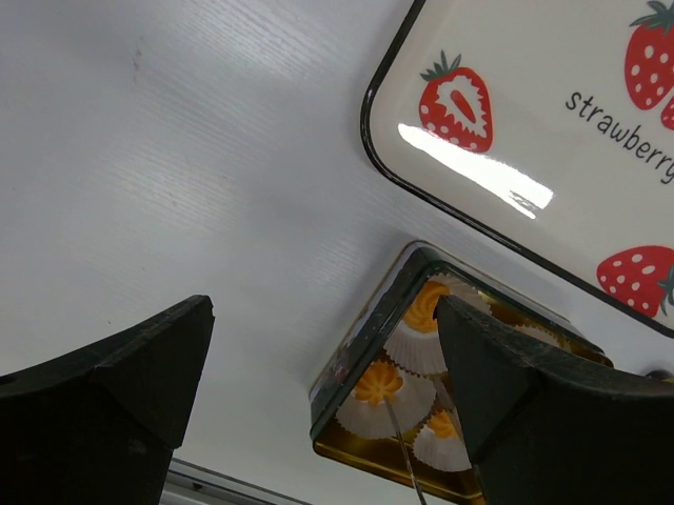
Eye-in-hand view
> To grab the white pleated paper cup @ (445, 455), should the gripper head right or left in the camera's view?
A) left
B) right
B)
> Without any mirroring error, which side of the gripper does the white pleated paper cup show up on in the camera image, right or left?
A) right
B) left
A)
